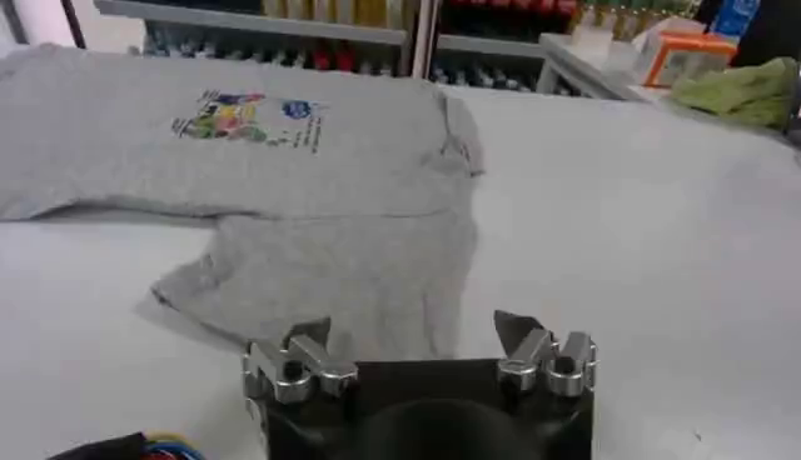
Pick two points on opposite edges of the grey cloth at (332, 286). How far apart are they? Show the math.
Actual size ≈ 19.0 cm
Edges: (157, 295), (463, 281)
Size in pixels = √((463 - 157)² + (295 - 281)²) = 306 px
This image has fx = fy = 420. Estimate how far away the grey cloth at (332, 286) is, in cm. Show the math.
Depth = focal length · actual size / size in pixels = 420 · 19.0 / 306 = 26.1 cm
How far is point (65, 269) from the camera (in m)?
0.253
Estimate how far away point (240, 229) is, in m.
0.298
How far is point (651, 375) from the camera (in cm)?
24.0
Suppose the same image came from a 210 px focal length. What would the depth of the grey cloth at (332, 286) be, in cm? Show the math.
Depth = focal length · actual size / size in pixels = 210 · 19.0 / 306 = 13.0 cm
